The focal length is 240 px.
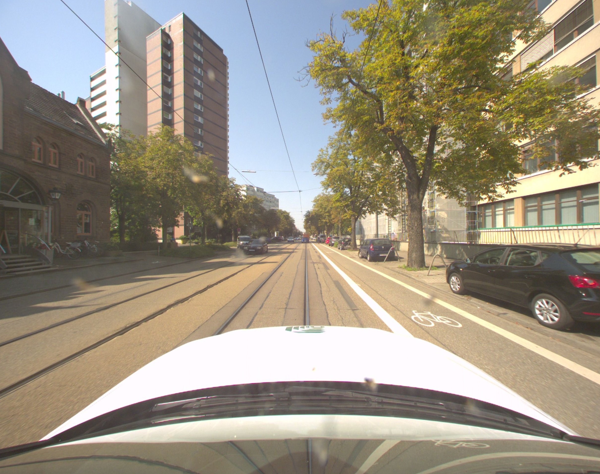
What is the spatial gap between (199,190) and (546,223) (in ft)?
94.4

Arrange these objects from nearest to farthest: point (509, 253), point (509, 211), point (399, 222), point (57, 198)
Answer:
point (509, 253) → point (57, 198) → point (509, 211) → point (399, 222)

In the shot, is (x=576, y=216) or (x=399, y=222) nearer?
(x=576, y=216)

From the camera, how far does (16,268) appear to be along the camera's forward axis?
1040cm

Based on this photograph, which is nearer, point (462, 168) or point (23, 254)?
point (462, 168)

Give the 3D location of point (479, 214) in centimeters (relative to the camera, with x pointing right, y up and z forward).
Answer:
(1812, 230, 2409)

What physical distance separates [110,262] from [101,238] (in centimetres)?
546

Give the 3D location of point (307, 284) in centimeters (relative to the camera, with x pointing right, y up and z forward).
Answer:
(25, -153, 774)

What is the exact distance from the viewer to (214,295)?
21.2 ft

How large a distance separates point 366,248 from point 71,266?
16.3 m

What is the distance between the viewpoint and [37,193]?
1137 cm

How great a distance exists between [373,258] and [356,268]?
432 cm

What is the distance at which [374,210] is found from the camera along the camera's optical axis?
83.7 ft

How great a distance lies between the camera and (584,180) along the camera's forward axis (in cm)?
1520

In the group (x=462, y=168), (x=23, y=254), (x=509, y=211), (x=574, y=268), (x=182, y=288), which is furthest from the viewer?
(x=509, y=211)

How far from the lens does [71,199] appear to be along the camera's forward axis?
1548cm

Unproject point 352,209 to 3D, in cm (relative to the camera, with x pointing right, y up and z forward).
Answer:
(533, 281, 2446)

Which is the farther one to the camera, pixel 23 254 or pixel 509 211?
pixel 509 211

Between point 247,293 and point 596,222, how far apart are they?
2156cm

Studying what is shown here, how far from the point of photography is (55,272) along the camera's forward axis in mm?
10611

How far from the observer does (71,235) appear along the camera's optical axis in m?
15.5

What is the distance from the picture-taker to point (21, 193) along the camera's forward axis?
11.4 metres

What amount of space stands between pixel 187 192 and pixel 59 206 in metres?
9.44
